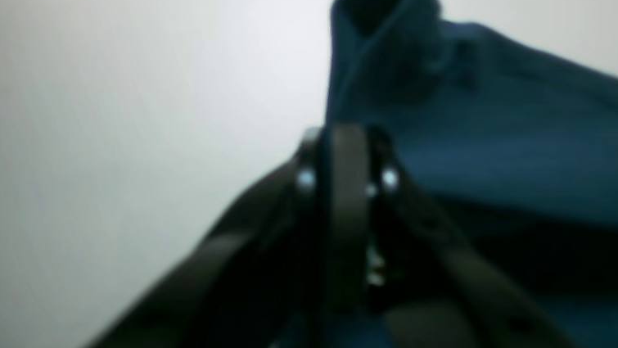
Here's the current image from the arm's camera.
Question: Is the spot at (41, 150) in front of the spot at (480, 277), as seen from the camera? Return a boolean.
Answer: false

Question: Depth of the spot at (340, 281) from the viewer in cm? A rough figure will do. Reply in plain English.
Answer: The spot at (340, 281) sits 10 centimeters from the camera.

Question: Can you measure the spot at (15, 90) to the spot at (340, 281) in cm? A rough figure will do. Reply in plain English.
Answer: Straight-line distance, the spot at (15, 90) to the spot at (340, 281): 17 centimeters.

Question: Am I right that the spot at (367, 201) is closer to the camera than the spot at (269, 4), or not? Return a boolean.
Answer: true

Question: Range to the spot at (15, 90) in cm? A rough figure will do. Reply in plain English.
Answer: Measured from the camera, the spot at (15, 90) is 20 centimeters away.

